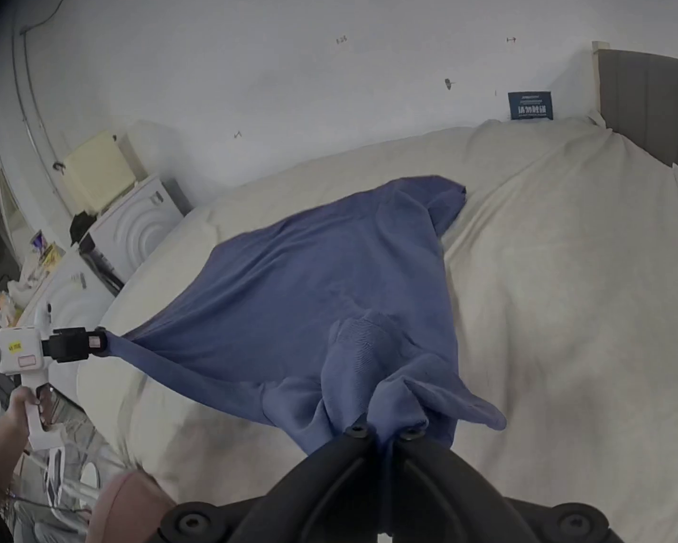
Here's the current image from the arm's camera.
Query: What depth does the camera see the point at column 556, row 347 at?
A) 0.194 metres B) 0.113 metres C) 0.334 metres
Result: A)
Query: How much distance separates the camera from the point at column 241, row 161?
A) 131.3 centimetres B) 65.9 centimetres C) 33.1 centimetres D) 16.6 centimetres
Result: A)
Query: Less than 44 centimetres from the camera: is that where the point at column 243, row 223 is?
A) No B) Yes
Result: A)
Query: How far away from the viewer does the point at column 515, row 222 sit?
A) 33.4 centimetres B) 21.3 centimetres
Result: A)
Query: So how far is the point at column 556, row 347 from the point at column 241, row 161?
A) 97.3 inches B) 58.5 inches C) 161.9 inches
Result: B)
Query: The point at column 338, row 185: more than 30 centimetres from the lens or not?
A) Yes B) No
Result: A)
